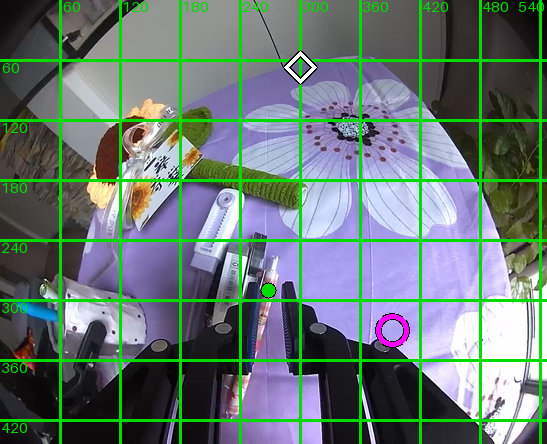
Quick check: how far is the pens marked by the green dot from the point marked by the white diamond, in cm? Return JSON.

{"value_cm": 34.5}

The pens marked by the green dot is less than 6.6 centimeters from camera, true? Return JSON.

{"value": false}

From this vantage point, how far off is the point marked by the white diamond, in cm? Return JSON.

{"value_cm": 26.9}

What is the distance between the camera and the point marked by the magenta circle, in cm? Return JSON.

{"value_cm": 11.0}

